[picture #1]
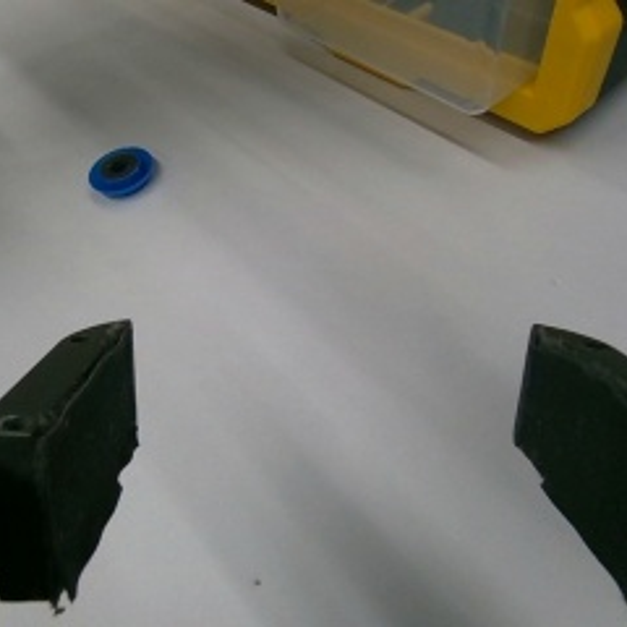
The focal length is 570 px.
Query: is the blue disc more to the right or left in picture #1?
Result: Left.
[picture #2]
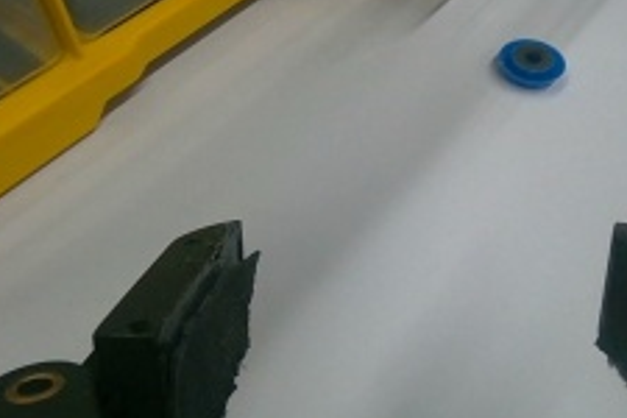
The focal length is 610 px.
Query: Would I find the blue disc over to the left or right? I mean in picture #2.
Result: Right.
